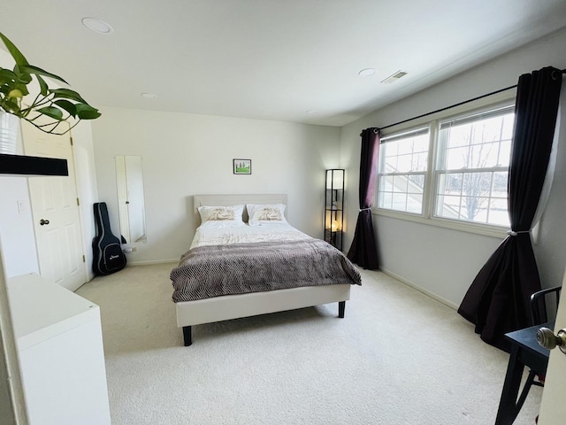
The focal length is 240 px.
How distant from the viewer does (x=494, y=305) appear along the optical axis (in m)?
2.01

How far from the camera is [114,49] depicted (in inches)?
80.2

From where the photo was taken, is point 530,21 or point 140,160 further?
point 140,160

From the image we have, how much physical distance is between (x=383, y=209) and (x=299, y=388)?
281cm

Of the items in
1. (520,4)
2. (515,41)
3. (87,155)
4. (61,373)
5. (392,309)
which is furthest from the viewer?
(87,155)

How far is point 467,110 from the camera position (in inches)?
94.3

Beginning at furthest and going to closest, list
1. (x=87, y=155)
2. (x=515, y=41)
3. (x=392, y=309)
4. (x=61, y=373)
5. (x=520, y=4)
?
1. (x=87, y=155)
2. (x=392, y=309)
3. (x=515, y=41)
4. (x=520, y=4)
5. (x=61, y=373)

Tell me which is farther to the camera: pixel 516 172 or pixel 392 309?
pixel 392 309

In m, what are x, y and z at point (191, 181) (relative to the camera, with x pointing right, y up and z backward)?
(-1.57, 0.54, -4.05)

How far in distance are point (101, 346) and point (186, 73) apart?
2561 mm

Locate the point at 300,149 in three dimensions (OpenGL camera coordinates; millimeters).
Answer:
(330, 1211, -4523)

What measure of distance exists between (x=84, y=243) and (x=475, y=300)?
15.3 feet

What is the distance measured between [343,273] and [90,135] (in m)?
4.07

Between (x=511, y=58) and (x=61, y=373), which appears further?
(x=511, y=58)

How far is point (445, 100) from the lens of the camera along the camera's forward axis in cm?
263

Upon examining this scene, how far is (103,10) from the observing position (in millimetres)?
1592

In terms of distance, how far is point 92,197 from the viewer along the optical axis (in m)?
3.53

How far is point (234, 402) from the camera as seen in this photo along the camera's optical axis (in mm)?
1495

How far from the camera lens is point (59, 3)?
5.07ft

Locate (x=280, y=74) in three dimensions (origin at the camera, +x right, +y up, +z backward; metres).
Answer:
(-0.02, 1.47, -2.53)

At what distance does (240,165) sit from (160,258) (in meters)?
2.12

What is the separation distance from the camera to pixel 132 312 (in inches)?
99.2

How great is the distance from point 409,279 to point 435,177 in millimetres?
1371
